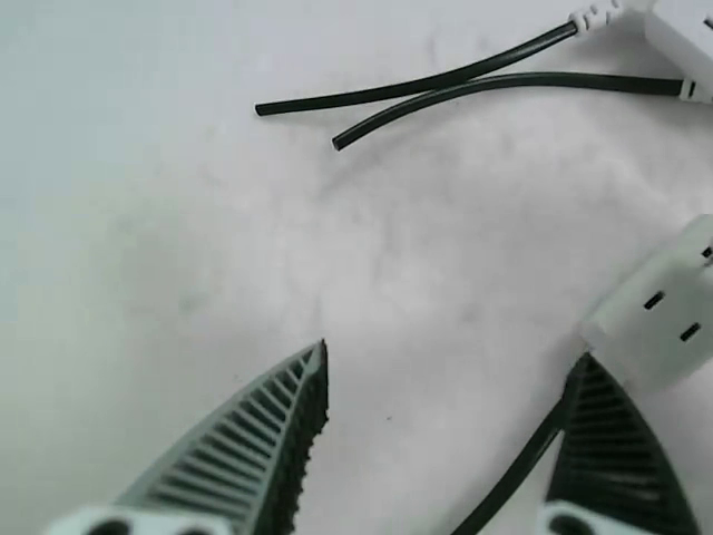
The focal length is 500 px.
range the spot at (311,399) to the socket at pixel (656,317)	11.1 centimeters
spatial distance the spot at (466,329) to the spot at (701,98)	11.1 centimeters
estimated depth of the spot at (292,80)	21.4 centimeters
